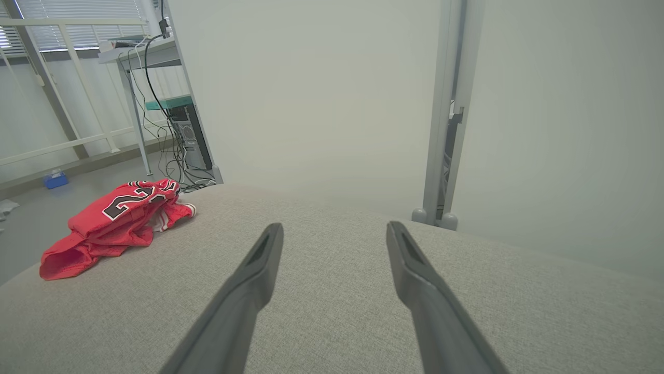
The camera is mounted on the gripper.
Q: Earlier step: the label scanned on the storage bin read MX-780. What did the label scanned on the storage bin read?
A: The label read MX-780.
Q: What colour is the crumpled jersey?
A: The jersey is red, with black and white markings.
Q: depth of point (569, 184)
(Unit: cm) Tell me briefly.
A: The distance between the lens and point (569, 184) is 48.3 cm.
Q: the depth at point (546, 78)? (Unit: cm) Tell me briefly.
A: In camera coordinates, point (546, 78) has a depth of 43.6 cm.
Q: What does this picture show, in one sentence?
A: It shows a gripper's view across a fabric-covered surface with a crumpled jersey on it, in front of pale partitions in an office-like room.
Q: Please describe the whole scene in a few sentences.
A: Two gripper fingers reach out over a light grey-beige fabric surface, with a crumpled piece of sportswear lying on it to the left. Pale partition panels stand behind the surface. Further back on the left are a desk with cables, a computer tower, a railing and window blinds.
